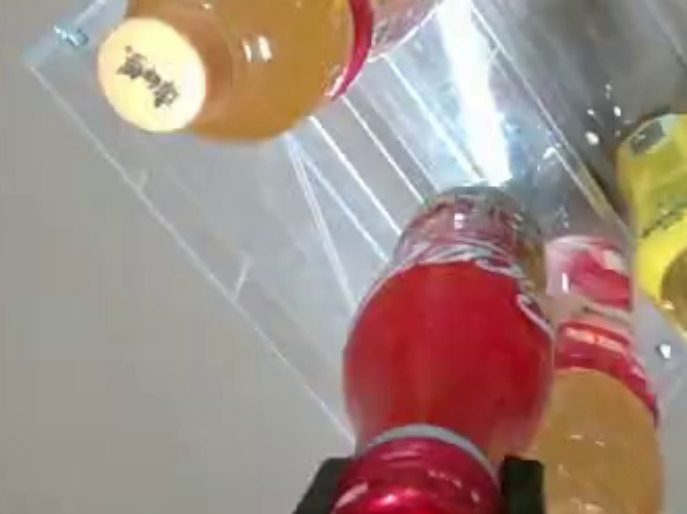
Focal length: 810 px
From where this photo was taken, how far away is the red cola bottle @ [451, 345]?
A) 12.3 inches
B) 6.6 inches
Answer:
B
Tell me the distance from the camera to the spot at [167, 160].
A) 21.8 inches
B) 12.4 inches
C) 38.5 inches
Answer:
A
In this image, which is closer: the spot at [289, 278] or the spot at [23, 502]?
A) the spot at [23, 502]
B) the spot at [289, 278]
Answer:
B
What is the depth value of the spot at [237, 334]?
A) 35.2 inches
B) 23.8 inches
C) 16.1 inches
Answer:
B
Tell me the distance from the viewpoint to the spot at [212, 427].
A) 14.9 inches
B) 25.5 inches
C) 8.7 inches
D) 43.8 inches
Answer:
B
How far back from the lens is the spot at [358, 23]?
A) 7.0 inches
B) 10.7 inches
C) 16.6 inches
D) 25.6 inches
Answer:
B
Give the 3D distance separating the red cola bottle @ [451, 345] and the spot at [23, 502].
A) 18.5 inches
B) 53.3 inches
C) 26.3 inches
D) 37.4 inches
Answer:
C
